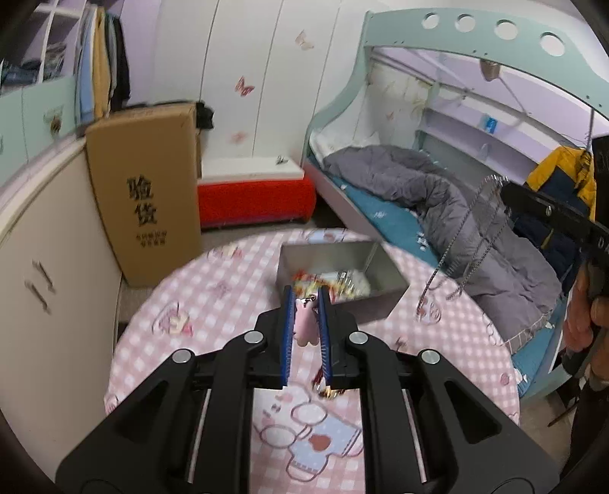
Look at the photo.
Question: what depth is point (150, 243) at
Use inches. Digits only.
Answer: 34.0

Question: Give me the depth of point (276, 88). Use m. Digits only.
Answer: 1.297

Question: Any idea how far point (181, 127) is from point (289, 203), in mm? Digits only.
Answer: 896

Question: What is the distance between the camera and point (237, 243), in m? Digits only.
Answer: 0.366

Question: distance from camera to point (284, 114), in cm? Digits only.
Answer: 144.1

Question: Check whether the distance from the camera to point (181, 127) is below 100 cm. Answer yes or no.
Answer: yes

